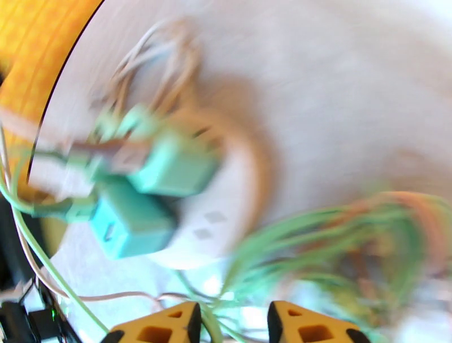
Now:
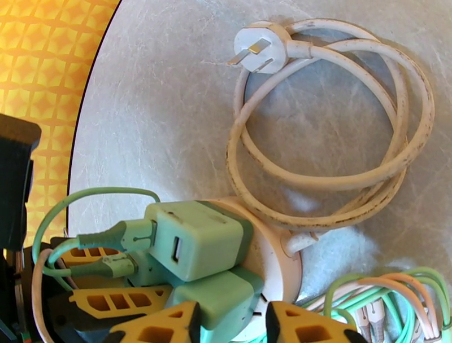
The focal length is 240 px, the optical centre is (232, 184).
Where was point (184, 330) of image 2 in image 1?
on the gripper
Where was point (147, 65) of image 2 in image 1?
[135, 43]
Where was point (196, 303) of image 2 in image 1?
on the gripper
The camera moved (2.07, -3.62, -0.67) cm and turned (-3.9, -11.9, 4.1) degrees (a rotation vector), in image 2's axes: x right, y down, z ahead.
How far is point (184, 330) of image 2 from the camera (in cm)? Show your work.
In image 1: it moves with the camera, so can't triangulate
Depth ≈ 6.4 cm
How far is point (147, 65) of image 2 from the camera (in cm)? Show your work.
In image 1: (135, 43)
Lens distortion: too large to triangulate
Depth ≈ 24.3 cm
